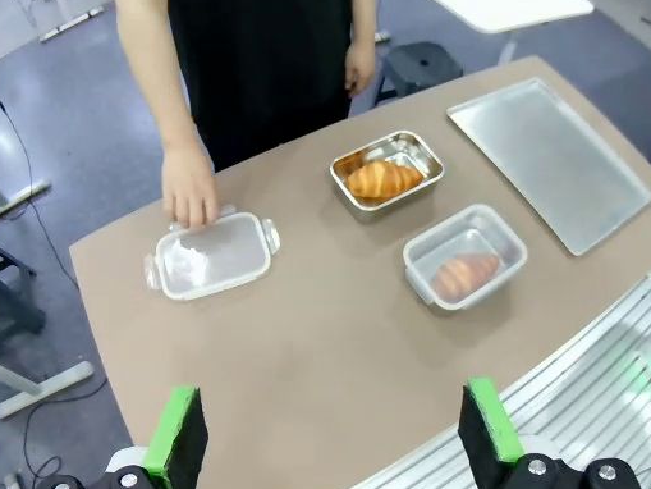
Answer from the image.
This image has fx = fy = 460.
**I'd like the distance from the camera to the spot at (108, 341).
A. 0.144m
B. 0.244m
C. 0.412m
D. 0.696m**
D. 0.696m

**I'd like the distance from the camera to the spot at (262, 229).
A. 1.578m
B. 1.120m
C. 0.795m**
C. 0.795m

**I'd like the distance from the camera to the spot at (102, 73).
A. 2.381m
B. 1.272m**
A. 2.381m

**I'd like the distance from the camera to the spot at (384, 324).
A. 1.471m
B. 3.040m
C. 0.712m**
C. 0.712m

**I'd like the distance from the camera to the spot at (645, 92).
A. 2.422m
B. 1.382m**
A. 2.422m

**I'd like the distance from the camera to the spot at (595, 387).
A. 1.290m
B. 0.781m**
B. 0.781m

